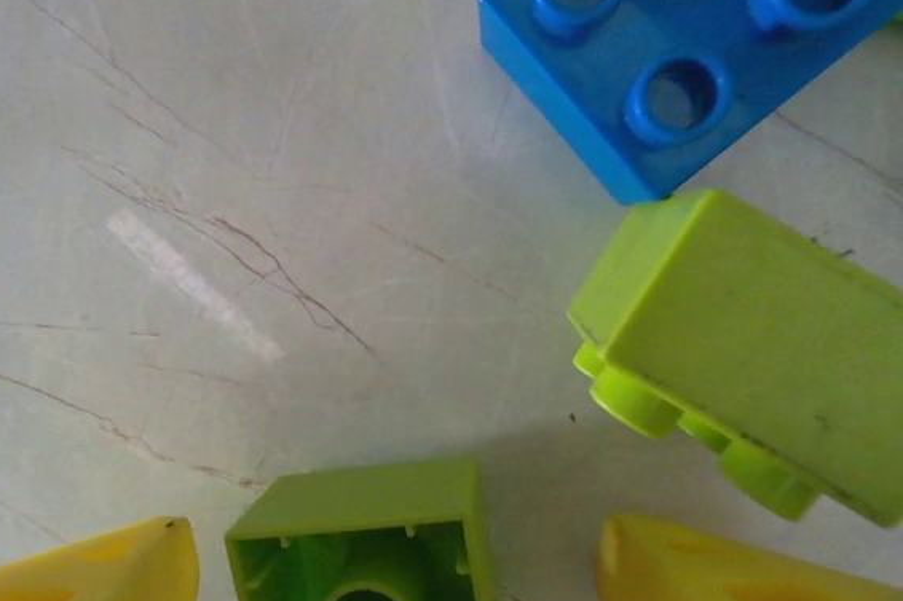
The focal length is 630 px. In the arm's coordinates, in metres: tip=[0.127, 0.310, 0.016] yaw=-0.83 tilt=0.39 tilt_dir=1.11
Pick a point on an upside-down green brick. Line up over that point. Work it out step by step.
Upside-down green brick: at (369, 574)
Spot straight below the gripper: (395, 549)
Gap right in the image ~ -0.001 m
Gap up in the image ~ 0.001 m
Image right, in the arm's axes = (cos(yaw), sin(yaw)) = (cos(-0.83), sin(-0.83)) = (0.675, -0.738)
Image up, in the arm's axes = (-sin(yaw), cos(yaw)) = (0.738, 0.675)
Move = gap right * image right + gap up * image up = -0.001 * (0.675, -0.738) + 0.001 * (0.738, 0.675) = (0.000, 0.001) m
New position = tip + move = (0.127, 0.310) + (0.000, 0.001) = (0.127, 0.311) m
Distance to move = sqrt(0.000**2 + 0.001**2) = 0.001 m
Already lined up (within 0.02 m)? 0.001 < 0.02, so yes
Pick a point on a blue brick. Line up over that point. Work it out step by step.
Blue brick: at (680, 40)
Spot straight below the gripper: (395, 549)
Gap right in the image ~ 0.034 m
Gap up in the image ~ 0.065 m
Image right, in the arm's axes = (cos(yaw), sin(yaw)) = (cos(-0.83), sin(-0.83)) = (0.675, -0.738)
Image up, in the arm's axes = (-sin(yaw), cos(yaw)) = (0.738, 0.675)
Move = gap right * image right + gap up * image up = 0.034 * (0.675, -0.738) + 0.065 * (0.738, 0.675) = (0.071, 0.019) m
New position = tip + move = (0.127, 0.310) + (0.071, 0.019) = (0.198, 0.329) m
Distance to move = sqrt(0.071**2 + 0.019**2) = 0.073 m
Already lined up (within 0.02 m)? 0.073 >= 0.02, so no
